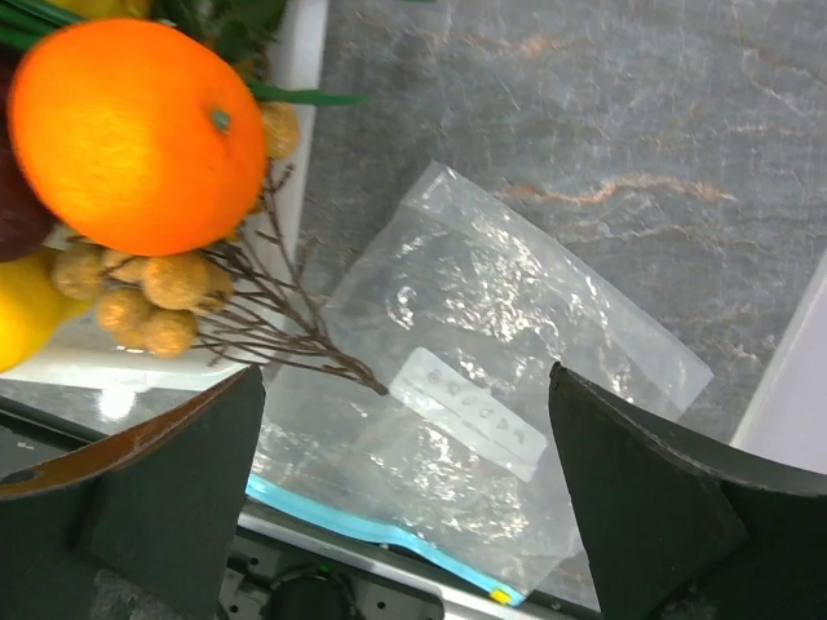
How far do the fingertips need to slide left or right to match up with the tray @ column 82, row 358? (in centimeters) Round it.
left: 16
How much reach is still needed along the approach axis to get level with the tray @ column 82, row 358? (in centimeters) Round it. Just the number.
6
